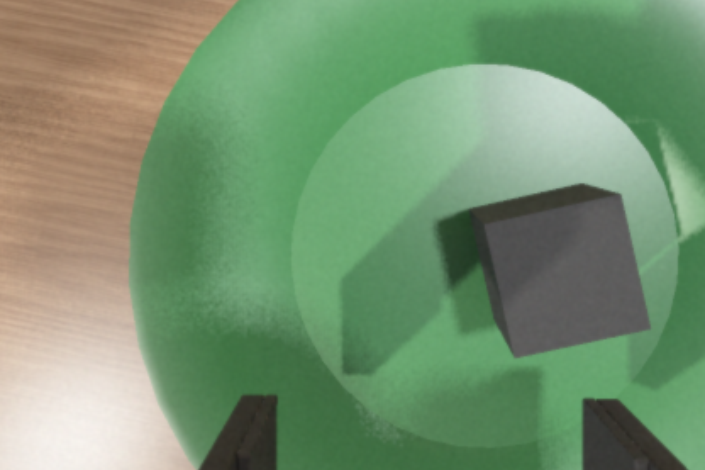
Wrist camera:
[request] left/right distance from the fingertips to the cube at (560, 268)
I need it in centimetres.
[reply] I'd say 2.6 centimetres to the right.
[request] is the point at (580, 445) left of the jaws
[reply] No
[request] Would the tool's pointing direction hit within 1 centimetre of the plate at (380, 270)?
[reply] No
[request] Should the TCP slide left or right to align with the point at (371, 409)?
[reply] For the point at (371, 409), it's left.
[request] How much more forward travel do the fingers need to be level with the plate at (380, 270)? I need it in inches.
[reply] The plate at (380, 270) is 1.2 inches ahead.
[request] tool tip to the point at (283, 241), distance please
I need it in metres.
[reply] The point at (283, 241) is 0.058 metres away.
